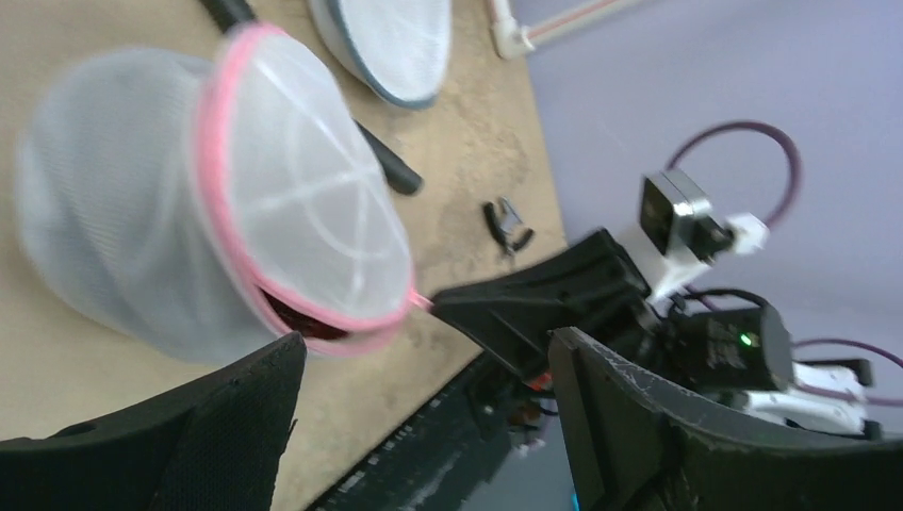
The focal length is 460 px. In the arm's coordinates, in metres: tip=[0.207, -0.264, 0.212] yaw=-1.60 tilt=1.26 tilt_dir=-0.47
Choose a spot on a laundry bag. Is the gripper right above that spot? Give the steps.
Laundry bag: at (211, 229)
Spot straight below the gripper: (167, 342)
Offset right in the image ≈ -0.039 m, ignoring height (the point only appears right of the landing spot because of the viewpoint)
Offset up in the image ≈ 0.040 m
Image right, in the arm's axes = (cos(yaw), sin(yaw)) = (cos(-1.60), sin(-1.60)) = (-0.029, -1.000)
Image up, in the arm's axes = (-sin(yaw), cos(yaw)) = (1.000, -0.029)
Move = offset right · image right + offset up · image up = -0.039 · (-0.029, -1.000) + 0.040 · (1.000, -0.029) = (0.041, 0.038) m
New position = tip + move = (0.207, -0.264) + (0.041, 0.038) = (0.248, -0.226) m
Distance to move = √(0.041² + 0.038²) = 0.056 m
Lined up (within 0.02 m)? 0.056 ≥ 0.02, so no
